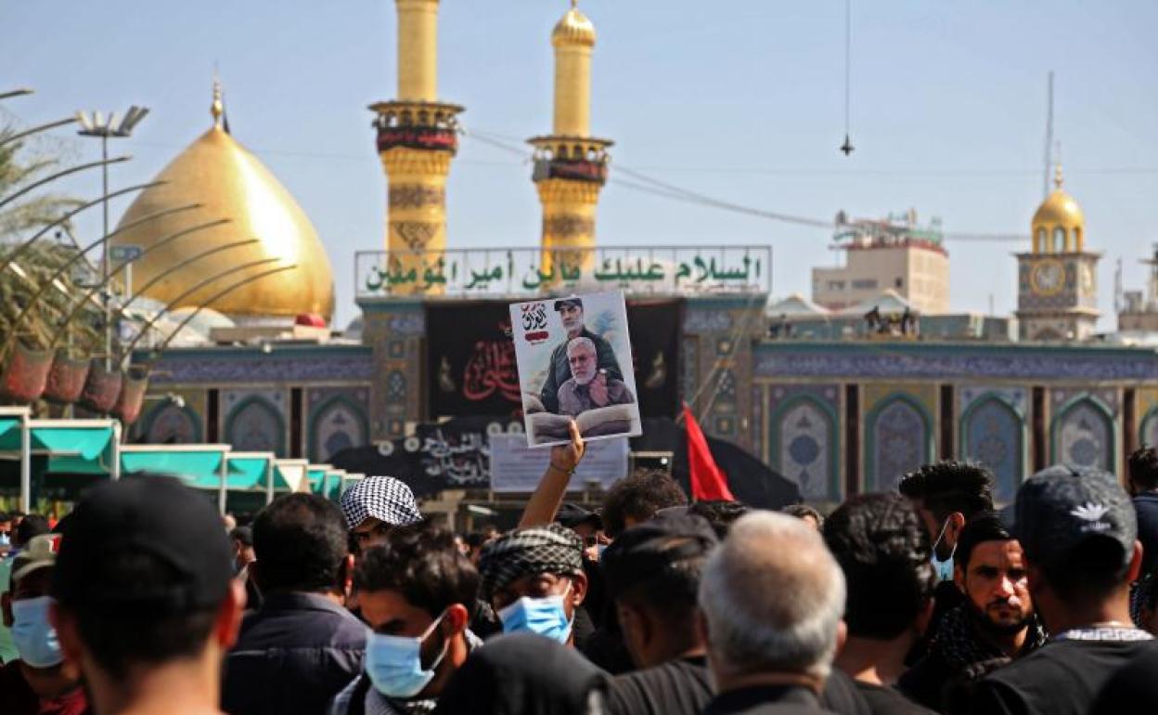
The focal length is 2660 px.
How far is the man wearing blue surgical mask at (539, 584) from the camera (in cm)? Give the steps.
Opposite edges: (554, 522), (554, 639)
Actual size ≈ 24.6 cm
Size in the image = 639 - 522 = 117 px
Distance from the camera = focal length × actual size / size in the image = 2660 × 24.6 / 117 = 559.3 cm
